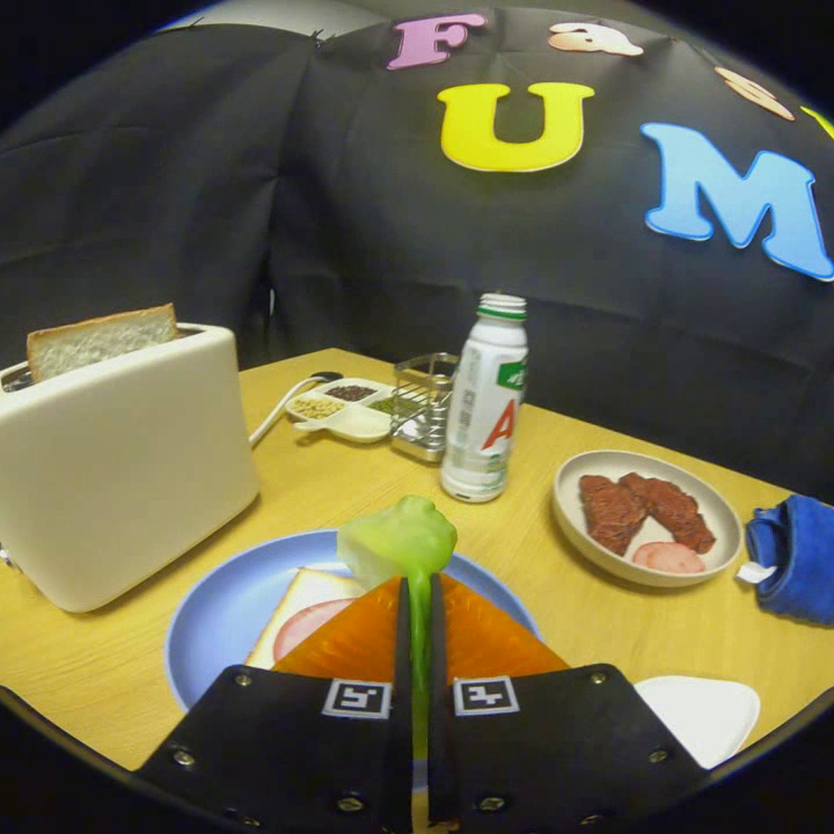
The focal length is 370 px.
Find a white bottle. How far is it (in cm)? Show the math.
Location: (484, 400)
Edges: (452, 392), (521, 403)
Size in pixels = √((521 - 452)² + (403 - 392)²) = 70 px
Physical size ≈ 6.0 cm
Depth = focal length · physical size / size in pixels = 370 · 6.0 / 70 = 31.7 cm
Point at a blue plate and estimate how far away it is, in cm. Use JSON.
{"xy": [222, 602], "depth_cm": 17.5}
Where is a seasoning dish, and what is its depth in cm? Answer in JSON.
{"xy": [341, 411], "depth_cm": 46.0}
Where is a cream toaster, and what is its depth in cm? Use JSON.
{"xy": [112, 463], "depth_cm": 15.4}
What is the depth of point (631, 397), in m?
0.527
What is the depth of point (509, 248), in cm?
54.3
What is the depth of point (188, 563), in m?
0.215
